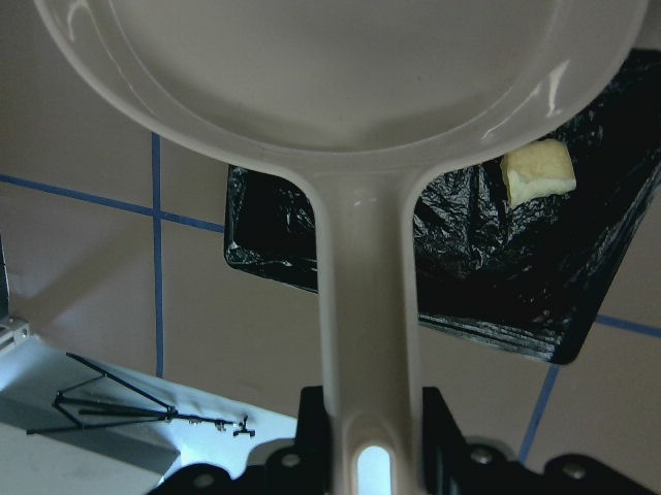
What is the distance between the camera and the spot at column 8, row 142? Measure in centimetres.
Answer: 57.8 cm
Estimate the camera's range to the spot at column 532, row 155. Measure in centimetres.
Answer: 36.9 cm
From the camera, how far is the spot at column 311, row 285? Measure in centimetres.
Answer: 44.4 cm
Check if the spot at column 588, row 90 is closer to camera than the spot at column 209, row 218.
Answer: Yes
